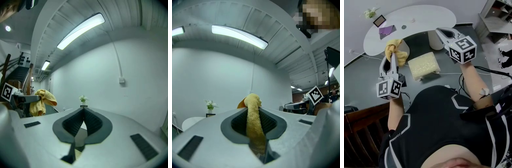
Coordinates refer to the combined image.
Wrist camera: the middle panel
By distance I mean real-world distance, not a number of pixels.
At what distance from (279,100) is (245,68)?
139.9cm

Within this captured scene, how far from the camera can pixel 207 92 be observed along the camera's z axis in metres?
0.682

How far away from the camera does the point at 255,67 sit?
1.343 meters

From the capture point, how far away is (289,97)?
181.7 centimetres

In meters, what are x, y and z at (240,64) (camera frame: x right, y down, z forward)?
(-0.377, -0.501, 1.151)

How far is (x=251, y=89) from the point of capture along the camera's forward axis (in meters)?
1.122

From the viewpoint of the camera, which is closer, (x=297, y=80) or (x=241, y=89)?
(x=241, y=89)

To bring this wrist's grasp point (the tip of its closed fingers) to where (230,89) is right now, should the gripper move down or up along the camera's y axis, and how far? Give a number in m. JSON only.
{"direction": "down", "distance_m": 0.066}

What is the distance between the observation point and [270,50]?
4.298 ft

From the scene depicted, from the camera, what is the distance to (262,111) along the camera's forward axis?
0.281 ft

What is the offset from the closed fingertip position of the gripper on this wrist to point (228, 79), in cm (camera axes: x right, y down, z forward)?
(-55.8, -13.6, 82.4)

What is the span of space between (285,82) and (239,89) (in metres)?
1.787

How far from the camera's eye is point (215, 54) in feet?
2.902

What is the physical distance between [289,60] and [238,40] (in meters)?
1.631

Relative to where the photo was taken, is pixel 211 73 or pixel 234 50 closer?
pixel 211 73

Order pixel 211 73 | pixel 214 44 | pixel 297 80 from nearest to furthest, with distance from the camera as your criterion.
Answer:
pixel 211 73 → pixel 214 44 → pixel 297 80

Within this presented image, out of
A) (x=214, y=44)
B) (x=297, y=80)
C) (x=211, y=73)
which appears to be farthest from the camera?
(x=297, y=80)

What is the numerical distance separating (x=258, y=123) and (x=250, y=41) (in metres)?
1.137

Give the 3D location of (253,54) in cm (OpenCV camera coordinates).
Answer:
(-5.6, -95.7, 144.9)

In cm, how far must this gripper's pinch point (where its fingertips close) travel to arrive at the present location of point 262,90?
117.7

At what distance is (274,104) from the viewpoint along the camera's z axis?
134.8 cm

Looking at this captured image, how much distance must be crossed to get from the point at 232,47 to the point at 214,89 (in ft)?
4.092

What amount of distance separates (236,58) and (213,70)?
25.21 inches

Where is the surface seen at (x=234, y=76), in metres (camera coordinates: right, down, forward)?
(-0.473, -0.169, 1.006)

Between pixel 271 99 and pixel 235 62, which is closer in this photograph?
pixel 235 62

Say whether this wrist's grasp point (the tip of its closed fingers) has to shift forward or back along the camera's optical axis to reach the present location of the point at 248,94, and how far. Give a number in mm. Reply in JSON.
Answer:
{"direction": "forward", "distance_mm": 954}

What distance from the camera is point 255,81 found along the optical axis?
4.039ft
